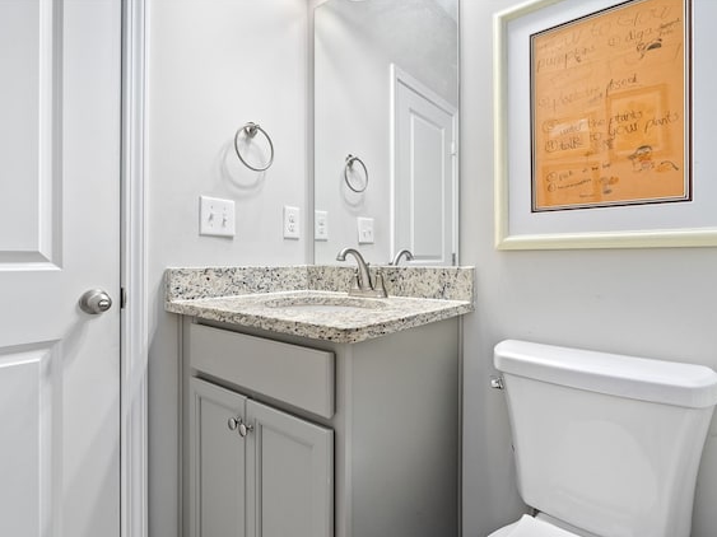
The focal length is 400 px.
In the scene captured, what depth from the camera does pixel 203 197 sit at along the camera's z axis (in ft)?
4.09

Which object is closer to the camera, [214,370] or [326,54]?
[214,370]

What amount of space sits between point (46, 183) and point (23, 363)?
1.38ft

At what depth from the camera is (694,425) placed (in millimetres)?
766

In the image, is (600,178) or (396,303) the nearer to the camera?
(600,178)

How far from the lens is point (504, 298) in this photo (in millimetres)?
1139

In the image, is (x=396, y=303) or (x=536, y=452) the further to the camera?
(x=396, y=303)

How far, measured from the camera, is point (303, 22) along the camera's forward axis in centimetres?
158

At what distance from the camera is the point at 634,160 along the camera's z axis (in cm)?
94

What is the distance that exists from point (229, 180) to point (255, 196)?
0.11 metres

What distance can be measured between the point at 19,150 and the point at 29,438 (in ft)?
2.18

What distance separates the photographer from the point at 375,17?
145 cm

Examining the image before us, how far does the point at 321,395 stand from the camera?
0.81m

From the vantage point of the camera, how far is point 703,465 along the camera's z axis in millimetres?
878

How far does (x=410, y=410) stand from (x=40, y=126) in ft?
3.63

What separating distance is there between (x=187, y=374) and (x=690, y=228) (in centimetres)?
132

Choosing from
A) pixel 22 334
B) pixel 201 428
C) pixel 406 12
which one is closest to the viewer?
pixel 22 334

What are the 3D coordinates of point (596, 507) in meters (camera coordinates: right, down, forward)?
(0.50, 0.50, 0.85)

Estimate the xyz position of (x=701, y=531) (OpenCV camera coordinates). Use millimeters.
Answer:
(743, 571, 884)

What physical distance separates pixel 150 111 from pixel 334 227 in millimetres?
694

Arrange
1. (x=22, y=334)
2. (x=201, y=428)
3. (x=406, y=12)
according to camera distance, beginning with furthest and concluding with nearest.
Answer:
(x=406, y=12) → (x=201, y=428) → (x=22, y=334)

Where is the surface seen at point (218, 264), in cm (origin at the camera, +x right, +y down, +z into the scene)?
(-45, -1, 129)

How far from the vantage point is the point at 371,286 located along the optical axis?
1325 millimetres
